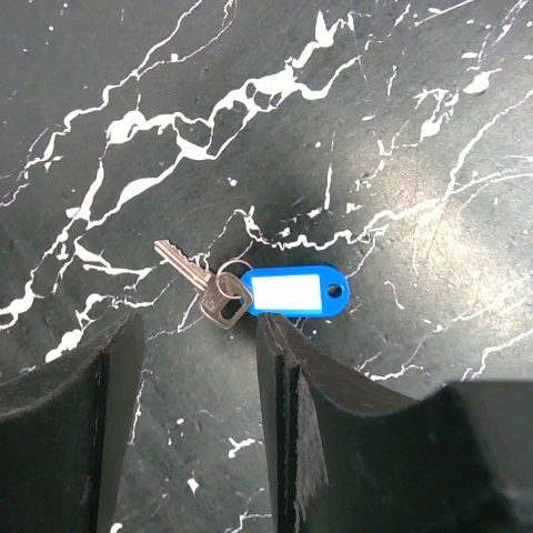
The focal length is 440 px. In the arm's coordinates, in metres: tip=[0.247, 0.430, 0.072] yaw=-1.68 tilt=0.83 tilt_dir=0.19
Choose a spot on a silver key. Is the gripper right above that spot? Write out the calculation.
Silver key: pixel (213, 302)
Where the gripper would land: (236, 296)
Gap right in the image ≈ -0.012 m
Gap up in the image ≈ -0.003 m
Image right, in the arm's axes = (cos(yaw), sin(yaw)) = (cos(-1.68), sin(-1.68)) = (-0.109, -0.994)
Image up, in the arm's axes = (-sin(yaw), cos(yaw)) = (0.994, -0.109)
Move = gap right · image right + gap up · image up = -0.012 · (-0.109, -0.994) + (-0.003) · (0.994, -0.109) = (-0.002, 0.012) m
Target = tip + move = (0.247, 0.430) + (-0.002, 0.012) = (0.245, 0.442) m
Length of the move = √((-0.002)² + 0.012²) = 0.012 m
Lined up (within 0.02 m)? 0.012 < 0.02, so yes
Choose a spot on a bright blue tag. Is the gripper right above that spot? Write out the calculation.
Bright blue tag: pixel (314, 291)
Where the gripper would land: (236, 296)
Gap right in the image ≈ 0.035 m
Gap up in the image ≈ 0.004 m
Image right, in the arm's axes = (cos(yaw), sin(yaw)) = (cos(-1.68), sin(-1.68)) = (-0.109, -0.994)
Image up, in the arm's axes = (-sin(yaw), cos(yaw)) = (0.994, -0.109)
Move = gap right · image right + gap up · image up = 0.035 · (-0.109, -0.994) + 0.004 · (0.994, -0.109) = (0.000, -0.035) m
Target = tip + move = (0.247, 0.430) + (0.000, -0.035) = (0.247, 0.395) m
Length of the move = √(0.000² + (-0.035)²) = 0.035 m
Lined up (within 0.02 m)? 0.035 ≥ 0.02, so no
